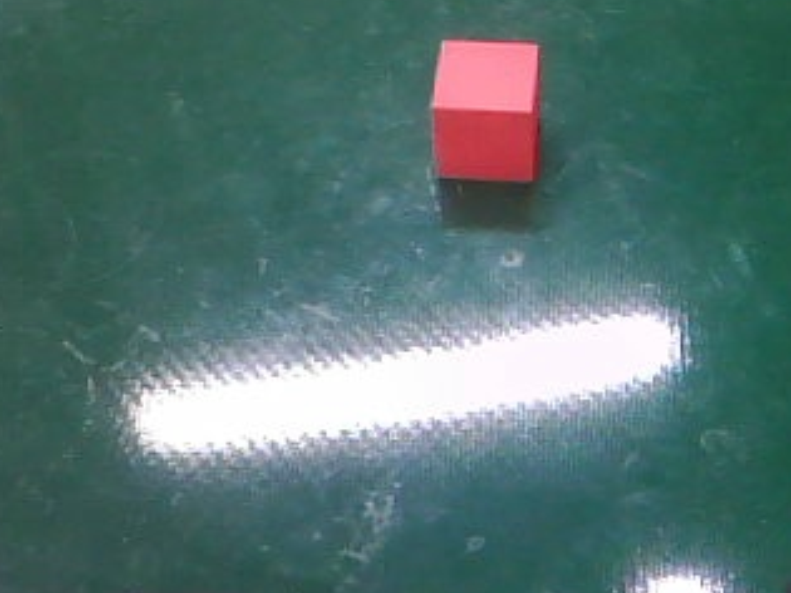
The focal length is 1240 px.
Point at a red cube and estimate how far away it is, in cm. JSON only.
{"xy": [485, 106], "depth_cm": 41.8}
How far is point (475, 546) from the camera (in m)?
0.357
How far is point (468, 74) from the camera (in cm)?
42.7
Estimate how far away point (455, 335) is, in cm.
40.2
